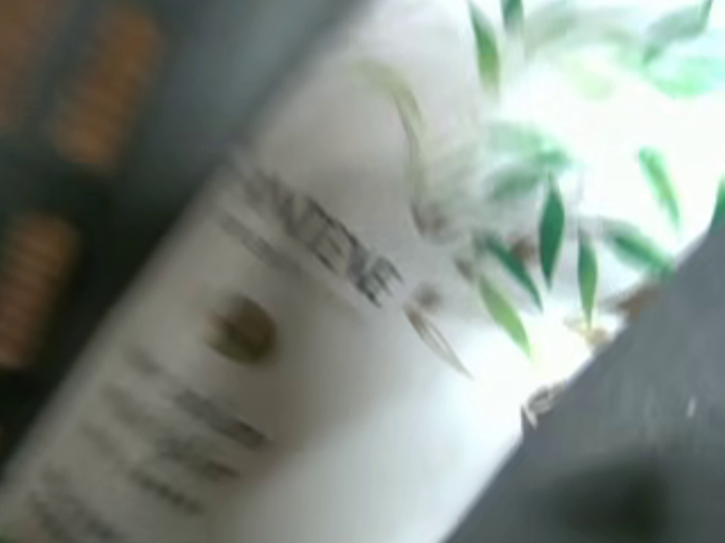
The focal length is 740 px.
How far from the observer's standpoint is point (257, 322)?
11.0 centimetres

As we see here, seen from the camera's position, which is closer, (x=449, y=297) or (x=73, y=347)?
(x=449, y=297)

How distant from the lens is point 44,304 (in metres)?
0.125

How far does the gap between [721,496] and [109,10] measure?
124mm

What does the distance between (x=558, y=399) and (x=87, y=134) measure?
89mm

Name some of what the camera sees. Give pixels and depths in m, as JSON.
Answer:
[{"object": "white tube", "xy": [302, 326], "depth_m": 0.110}]

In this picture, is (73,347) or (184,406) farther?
(73,347)

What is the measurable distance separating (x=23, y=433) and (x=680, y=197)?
120 mm

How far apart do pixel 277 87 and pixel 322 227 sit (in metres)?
0.038

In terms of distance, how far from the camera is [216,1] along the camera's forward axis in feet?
0.436

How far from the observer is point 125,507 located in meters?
0.103

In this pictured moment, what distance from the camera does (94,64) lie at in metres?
0.114

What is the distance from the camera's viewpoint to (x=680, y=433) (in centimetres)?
12.0

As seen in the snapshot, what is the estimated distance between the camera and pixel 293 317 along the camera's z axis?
0.361ft

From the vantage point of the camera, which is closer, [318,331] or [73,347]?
[318,331]

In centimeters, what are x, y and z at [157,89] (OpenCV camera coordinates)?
(-3.6, -3.2, 12.9)

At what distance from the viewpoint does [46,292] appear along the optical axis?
12.4 centimetres

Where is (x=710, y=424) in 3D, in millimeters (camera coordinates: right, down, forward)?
(56, 25, 119)
